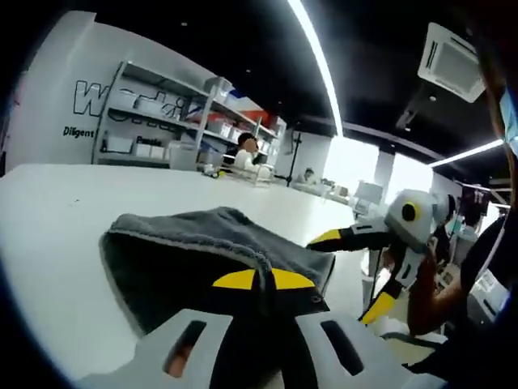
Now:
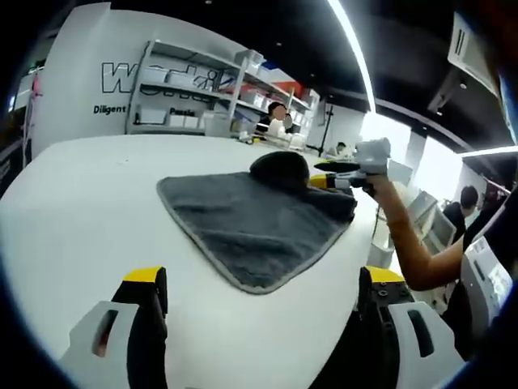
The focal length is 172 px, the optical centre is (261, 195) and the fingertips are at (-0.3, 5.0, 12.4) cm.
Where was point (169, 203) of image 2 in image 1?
[109, 262]
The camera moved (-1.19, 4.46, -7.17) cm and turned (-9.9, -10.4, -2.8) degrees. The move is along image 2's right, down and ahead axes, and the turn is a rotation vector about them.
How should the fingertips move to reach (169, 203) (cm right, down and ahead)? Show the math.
In image 1: (109, 262)
Lens distortion: too large to triangulate
Depth ≈ 25.4 cm
Right of the camera ≈ -15.1 cm
Down from the camera ≈ 1.2 cm
From the fingertips = (right, down, depth) - fingertips = (-15.1, 1.2, 25.4) - (-0.3, 5.0, 12.4) = (-14.8, -3.8, 13.0) cm
Is that point where the fingertips would close? no
